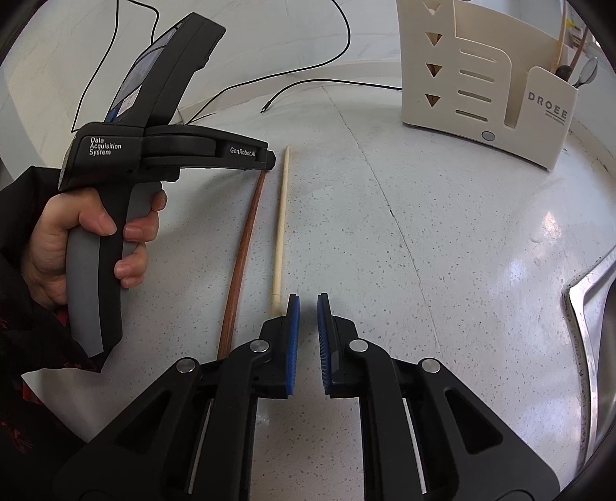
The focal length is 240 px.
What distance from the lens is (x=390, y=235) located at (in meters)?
0.153

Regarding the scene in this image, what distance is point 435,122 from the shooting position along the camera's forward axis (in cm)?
20.9

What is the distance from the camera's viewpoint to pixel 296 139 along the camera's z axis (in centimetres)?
25.6

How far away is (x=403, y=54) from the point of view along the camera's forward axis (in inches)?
6.61

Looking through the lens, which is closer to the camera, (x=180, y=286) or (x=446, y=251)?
(x=446, y=251)

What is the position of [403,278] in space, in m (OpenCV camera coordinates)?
(0.059, 0.021, 0.133)

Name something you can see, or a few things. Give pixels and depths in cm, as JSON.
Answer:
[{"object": "light wooden chopstick", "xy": [280, 231], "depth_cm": 17.1}, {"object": "brown chopstick", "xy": [243, 247], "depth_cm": 16.8}, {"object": "utensil holder", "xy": [474, 77], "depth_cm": 14.3}]

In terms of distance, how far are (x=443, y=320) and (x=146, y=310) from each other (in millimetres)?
210

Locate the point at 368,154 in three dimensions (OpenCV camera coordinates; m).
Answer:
(0.061, -0.086, 0.213)

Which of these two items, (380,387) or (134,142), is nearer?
(380,387)

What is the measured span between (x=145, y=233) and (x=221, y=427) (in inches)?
4.71

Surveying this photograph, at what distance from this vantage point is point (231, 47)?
0.314 m

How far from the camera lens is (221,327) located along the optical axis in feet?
0.448

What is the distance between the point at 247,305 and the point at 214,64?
45.2 cm

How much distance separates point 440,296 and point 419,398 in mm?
80

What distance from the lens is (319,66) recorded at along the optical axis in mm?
365

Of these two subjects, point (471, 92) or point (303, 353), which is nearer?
point (303, 353)

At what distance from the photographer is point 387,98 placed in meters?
0.298
